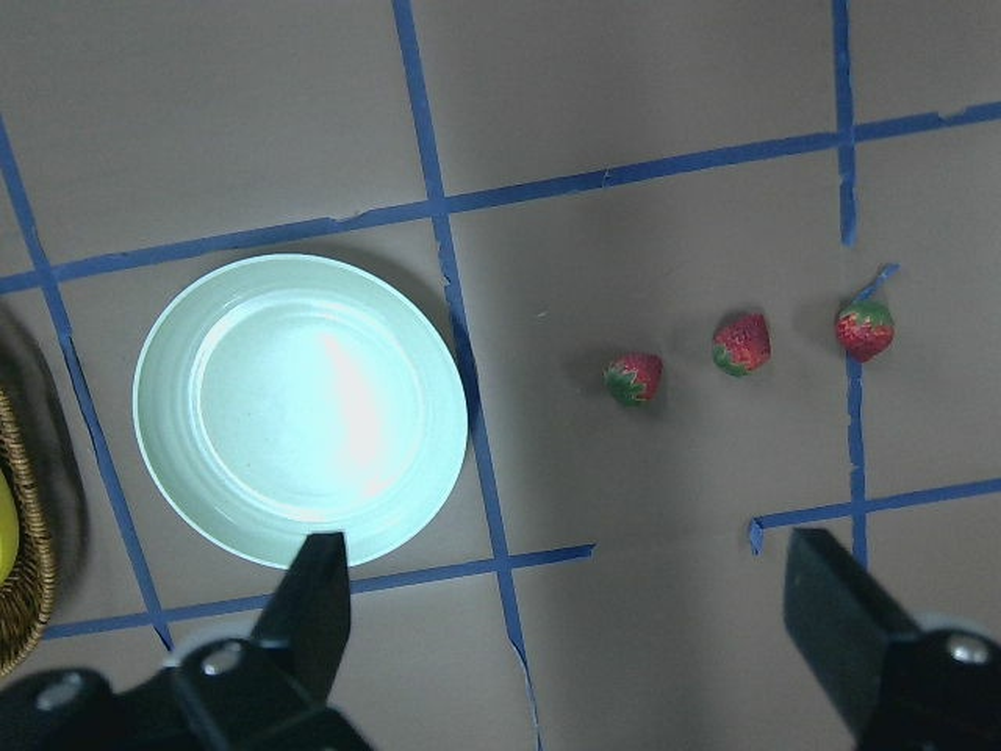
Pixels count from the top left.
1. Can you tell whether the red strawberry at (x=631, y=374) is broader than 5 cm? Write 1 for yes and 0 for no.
0
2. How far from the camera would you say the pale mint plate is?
45 cm from the camera.
